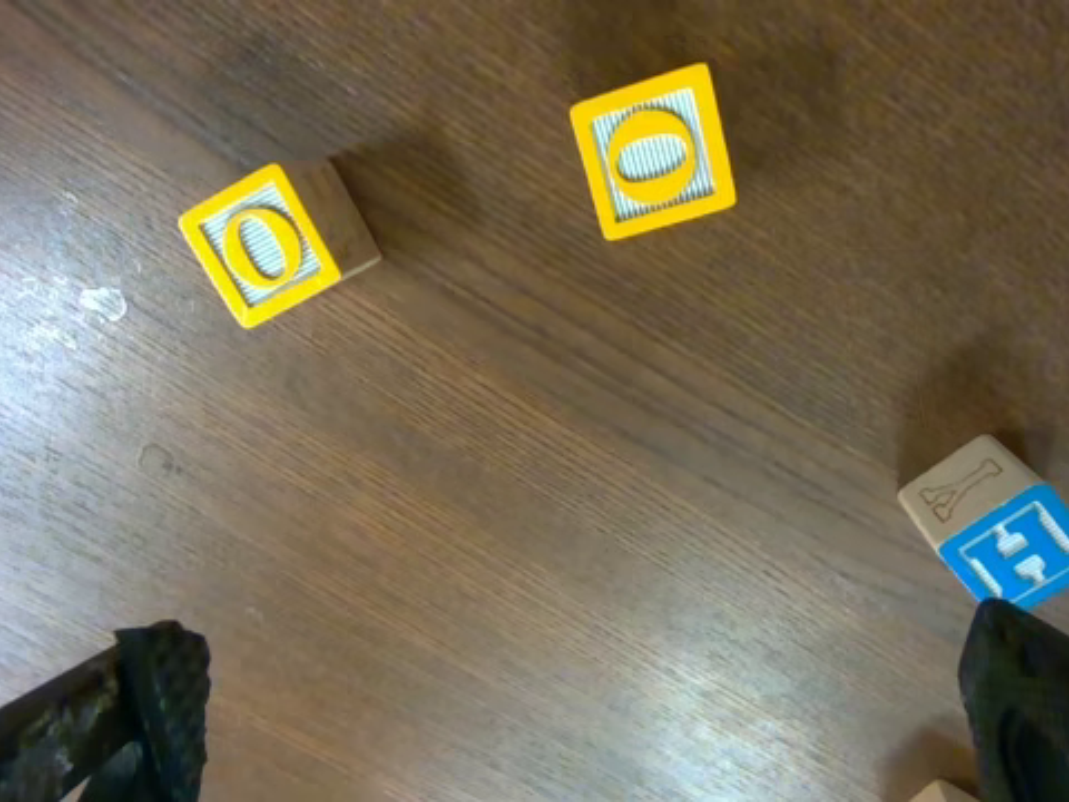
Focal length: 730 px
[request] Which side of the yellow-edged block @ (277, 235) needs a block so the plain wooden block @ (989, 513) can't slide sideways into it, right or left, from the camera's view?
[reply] right
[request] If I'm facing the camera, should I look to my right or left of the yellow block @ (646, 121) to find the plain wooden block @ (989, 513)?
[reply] left
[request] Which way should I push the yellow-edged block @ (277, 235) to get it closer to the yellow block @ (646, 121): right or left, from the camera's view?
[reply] right
